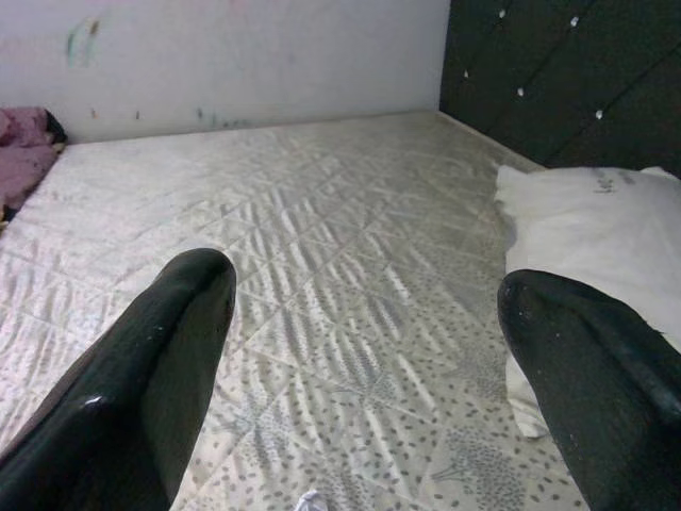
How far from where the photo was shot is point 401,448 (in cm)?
48.9

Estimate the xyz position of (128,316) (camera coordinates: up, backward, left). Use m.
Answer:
(-0.010, -0.072, 0.036)

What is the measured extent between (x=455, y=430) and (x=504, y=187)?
55.5 centimetres

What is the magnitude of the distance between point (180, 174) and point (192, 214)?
23.2 cm

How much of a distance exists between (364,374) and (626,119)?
80.5 centimetres

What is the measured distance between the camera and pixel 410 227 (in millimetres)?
898

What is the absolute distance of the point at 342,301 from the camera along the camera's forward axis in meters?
0.700

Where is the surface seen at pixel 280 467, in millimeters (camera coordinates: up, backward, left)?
(-232, -469, 69)

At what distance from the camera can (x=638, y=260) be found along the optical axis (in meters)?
0.537

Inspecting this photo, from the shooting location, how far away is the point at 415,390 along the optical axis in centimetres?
55.6

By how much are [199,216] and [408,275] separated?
0.469 meters

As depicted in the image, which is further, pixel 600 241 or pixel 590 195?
pixel 590 195

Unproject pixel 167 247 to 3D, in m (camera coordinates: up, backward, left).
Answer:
(0.013, -0.831, 0.339)

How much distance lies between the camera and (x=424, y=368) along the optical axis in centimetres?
58.5

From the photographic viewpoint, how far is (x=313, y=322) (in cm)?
65.9

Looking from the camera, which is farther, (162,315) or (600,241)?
(600,241)

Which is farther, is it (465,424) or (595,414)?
(465,424)

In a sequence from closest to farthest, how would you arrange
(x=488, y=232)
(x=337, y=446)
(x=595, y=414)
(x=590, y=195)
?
(x=595, y=414)
(x=337, y=446)
(x=590, y=195)
(x=488, y=232)

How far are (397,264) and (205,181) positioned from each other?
21.99 inches

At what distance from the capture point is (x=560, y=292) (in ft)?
0.271

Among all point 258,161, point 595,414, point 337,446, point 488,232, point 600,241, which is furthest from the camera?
point 258,161

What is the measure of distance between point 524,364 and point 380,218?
838 millimetres

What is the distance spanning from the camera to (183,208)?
3.151ft
